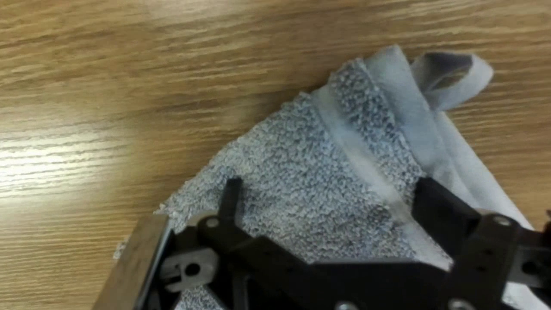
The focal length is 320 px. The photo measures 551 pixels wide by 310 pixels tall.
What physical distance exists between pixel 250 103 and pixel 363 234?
88 millimetres

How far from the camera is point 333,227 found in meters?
0.162

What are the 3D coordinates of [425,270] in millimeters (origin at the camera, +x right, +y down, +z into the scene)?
(43, 33, 92)

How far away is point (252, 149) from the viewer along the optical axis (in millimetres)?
159

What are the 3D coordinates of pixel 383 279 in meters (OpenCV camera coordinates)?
(0.030, 0.034, 0.088)

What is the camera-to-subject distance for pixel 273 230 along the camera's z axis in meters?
0.166

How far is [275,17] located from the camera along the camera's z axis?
14.3cm

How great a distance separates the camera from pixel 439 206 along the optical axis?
0.448 feet

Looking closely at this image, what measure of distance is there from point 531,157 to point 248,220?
146 millimetres

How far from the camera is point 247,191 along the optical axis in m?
0.162

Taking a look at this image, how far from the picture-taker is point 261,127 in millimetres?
157

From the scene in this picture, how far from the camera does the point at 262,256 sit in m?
0.088

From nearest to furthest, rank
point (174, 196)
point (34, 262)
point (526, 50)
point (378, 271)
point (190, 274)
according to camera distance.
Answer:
point (378, 271) → point (190, 274) → point (526, 50) → point (174, 196) → point (34, 262)

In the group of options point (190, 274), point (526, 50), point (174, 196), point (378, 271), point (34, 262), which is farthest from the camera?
point (34, 262)

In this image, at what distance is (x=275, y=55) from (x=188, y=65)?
0.043 metres

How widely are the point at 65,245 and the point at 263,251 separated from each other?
179 millimetres

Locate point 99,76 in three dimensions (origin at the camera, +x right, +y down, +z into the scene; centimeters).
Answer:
(-9.0, -4.1, 16.1)

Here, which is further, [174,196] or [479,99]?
[174,196]

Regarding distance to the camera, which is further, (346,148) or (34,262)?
(34,262)

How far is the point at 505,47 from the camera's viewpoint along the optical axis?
0.460ft

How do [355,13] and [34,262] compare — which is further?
[34,262]

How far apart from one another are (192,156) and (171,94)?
0.113 ft

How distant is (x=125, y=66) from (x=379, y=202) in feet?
0.468
